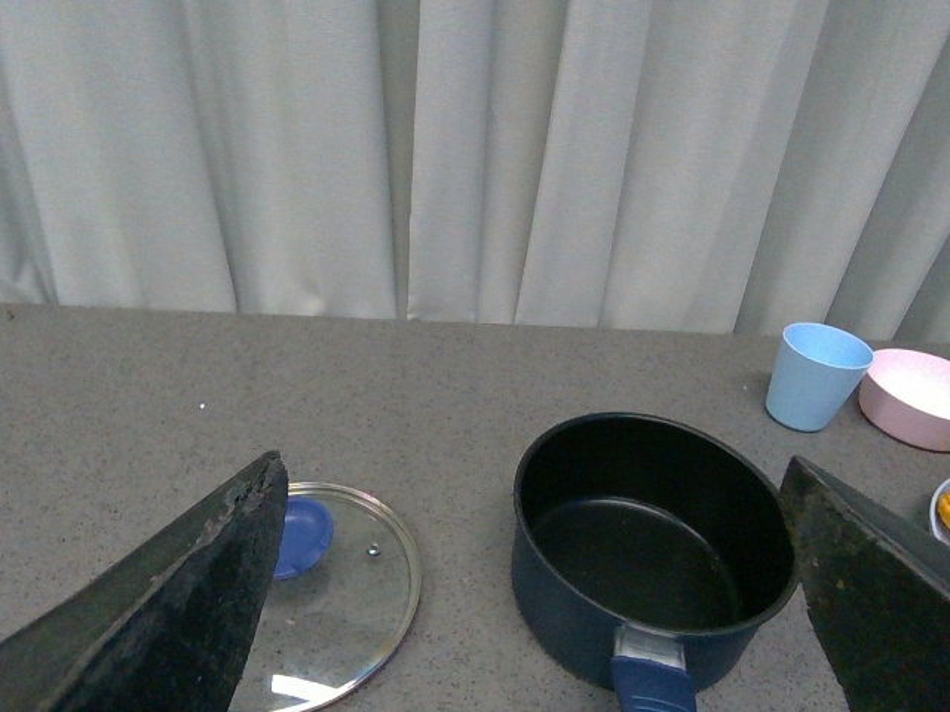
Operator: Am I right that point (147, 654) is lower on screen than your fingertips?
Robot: yes
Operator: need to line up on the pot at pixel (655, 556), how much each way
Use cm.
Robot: right: 12.0, then down: 26.3
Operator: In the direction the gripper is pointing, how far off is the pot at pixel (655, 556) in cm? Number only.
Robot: 21.8
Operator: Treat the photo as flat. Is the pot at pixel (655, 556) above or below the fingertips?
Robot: below
